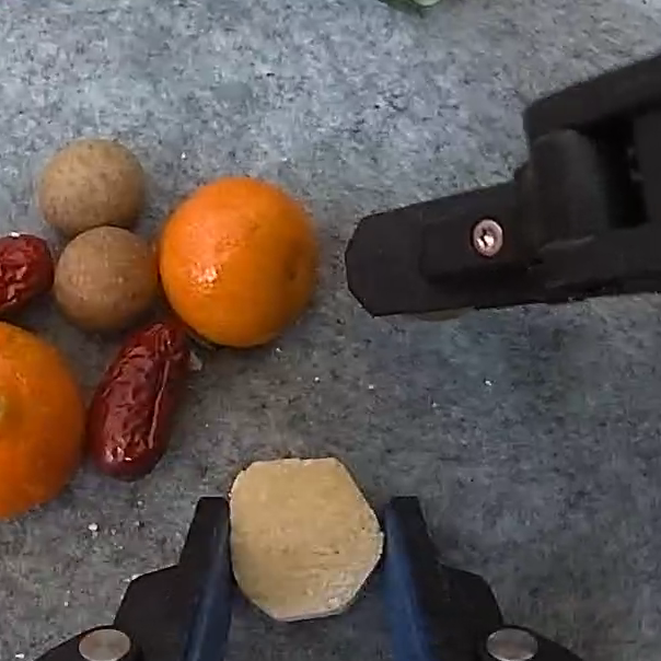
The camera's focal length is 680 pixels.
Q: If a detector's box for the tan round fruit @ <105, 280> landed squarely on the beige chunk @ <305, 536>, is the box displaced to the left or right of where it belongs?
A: right
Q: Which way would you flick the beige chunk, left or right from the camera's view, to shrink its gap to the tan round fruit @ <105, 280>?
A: left
